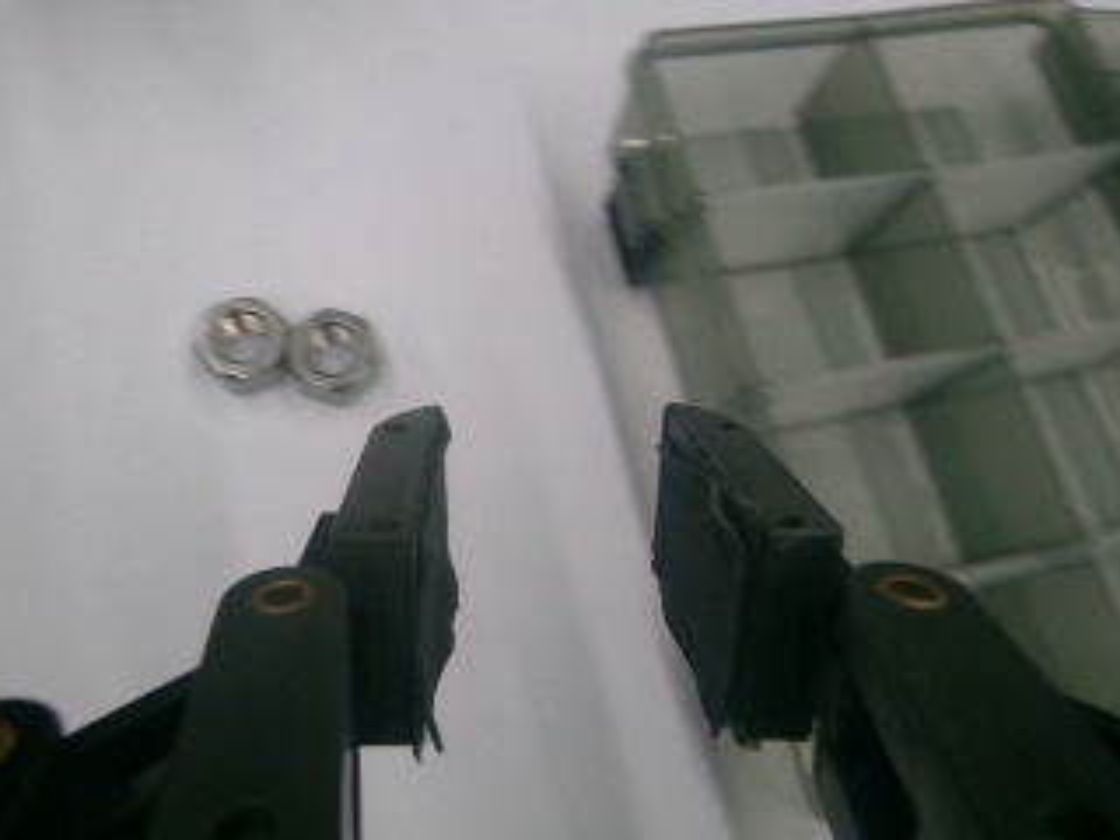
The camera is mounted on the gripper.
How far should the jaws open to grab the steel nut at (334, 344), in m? I'd estimate 0.023 metres.
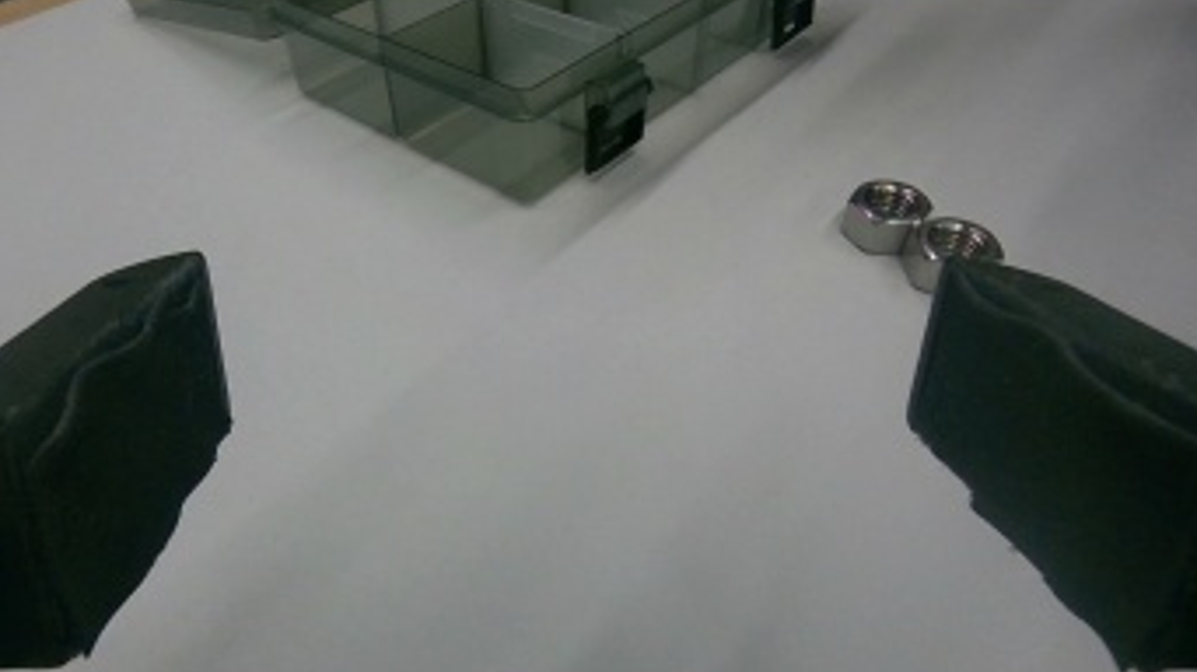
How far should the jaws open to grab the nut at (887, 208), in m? I'd estimate 0.018 metres.
